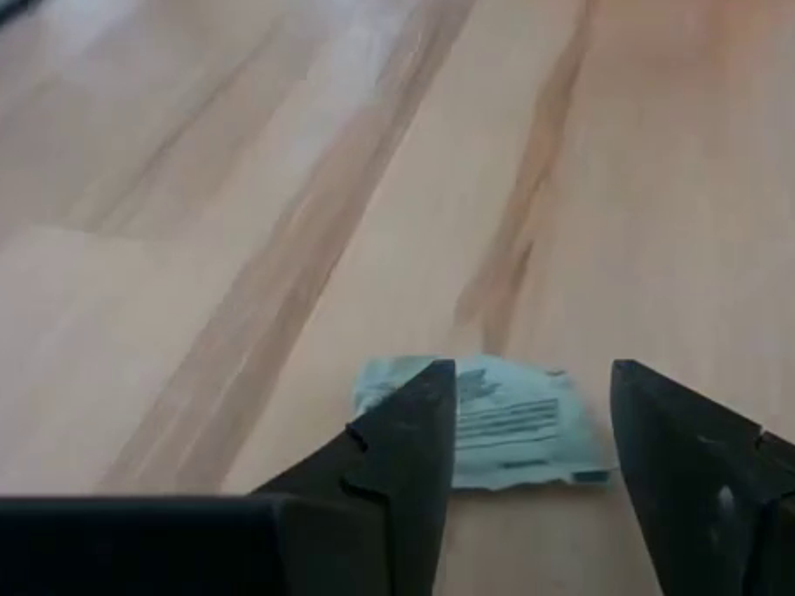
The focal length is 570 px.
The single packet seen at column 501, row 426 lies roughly 1.2 centimetres from the fingertips.
